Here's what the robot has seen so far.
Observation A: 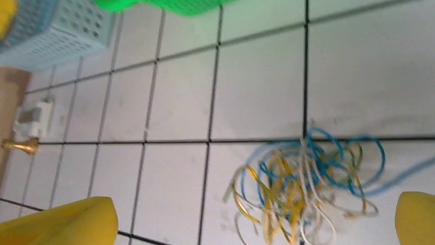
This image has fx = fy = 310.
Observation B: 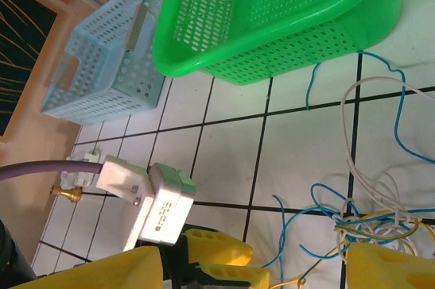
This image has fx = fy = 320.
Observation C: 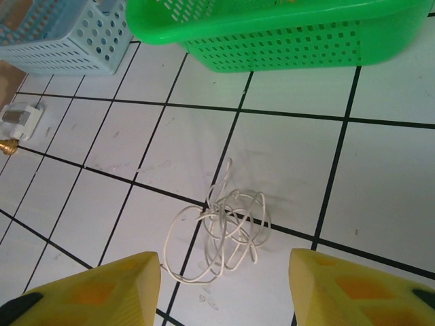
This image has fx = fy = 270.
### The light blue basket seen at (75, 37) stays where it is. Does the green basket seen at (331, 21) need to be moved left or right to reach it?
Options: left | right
left

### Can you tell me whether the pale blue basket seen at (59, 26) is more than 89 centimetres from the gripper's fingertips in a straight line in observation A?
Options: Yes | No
No

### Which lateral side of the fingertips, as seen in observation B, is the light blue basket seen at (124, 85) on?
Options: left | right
left

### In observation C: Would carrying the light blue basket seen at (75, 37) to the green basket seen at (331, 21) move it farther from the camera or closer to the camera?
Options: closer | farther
closer

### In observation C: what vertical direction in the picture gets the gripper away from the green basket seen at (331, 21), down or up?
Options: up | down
down

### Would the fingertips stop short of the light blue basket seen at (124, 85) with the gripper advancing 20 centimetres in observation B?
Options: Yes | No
Yes

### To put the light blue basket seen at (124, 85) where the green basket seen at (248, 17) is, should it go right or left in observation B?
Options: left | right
right

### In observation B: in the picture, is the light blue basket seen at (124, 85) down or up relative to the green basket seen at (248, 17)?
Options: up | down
down

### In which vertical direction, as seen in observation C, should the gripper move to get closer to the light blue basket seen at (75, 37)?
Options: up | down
up

